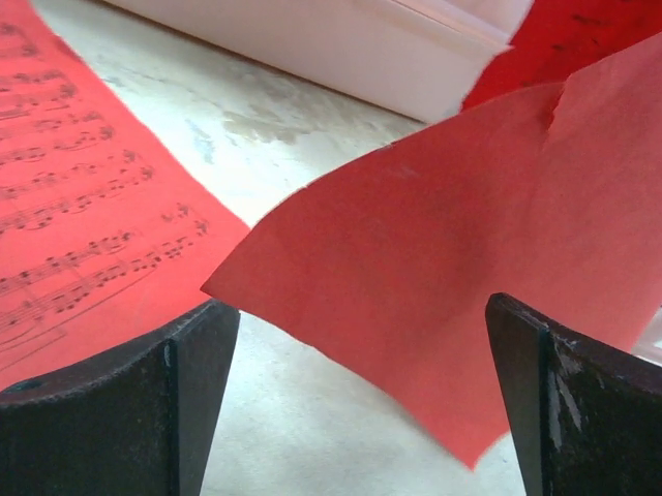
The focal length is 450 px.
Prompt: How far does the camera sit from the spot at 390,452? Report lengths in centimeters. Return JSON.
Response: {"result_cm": 23.6}

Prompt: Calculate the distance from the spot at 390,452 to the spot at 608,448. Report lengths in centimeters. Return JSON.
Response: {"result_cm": 18.2}

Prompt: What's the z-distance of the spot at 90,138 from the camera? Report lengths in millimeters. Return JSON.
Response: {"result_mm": 275}

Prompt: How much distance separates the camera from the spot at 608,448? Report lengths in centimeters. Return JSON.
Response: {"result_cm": 7.1}

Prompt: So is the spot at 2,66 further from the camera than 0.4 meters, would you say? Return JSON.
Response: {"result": false}

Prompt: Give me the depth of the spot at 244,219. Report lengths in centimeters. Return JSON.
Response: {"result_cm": 29.0}

